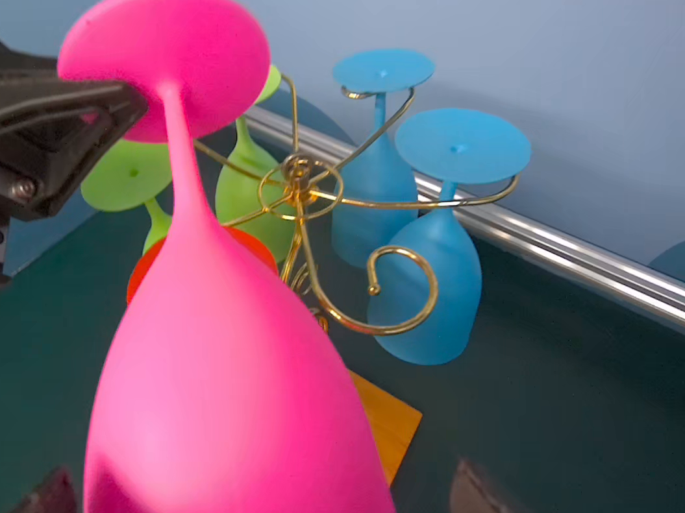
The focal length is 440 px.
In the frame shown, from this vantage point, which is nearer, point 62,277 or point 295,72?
point 62,277

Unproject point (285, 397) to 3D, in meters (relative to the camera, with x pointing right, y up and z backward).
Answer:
(-0.012, -0.026, -0.088)

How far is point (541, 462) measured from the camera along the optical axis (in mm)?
512

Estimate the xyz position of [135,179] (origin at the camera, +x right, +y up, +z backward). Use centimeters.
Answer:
(-14.3, 5.0, -27.8)

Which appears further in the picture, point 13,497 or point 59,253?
point 59,253

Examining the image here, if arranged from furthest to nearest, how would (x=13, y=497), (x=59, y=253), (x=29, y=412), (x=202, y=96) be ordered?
1. (x=59, y=253)
2. (x=29, y=412)
3. (x=13, y=497)
4. (x=202, y=96)

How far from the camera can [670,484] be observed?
50.8 cm

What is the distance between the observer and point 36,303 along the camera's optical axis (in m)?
0.60

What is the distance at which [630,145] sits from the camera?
0.53m

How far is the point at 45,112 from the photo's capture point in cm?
13.0

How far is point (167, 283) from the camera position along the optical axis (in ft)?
0.33

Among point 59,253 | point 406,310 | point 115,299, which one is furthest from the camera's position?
point 59,253

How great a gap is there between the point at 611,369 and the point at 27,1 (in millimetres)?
892

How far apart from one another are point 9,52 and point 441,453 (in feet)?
1.67

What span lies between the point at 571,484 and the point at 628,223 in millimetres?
281

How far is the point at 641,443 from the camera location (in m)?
0.53

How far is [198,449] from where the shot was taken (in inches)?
3.13

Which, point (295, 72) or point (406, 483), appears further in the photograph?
point (295, 72)

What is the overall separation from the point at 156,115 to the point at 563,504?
51.4cm

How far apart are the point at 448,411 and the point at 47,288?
1.969ft

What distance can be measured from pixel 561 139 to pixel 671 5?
15.0 cm

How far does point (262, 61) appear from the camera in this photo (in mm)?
152

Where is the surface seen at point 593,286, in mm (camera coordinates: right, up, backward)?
(302, -33, -628)
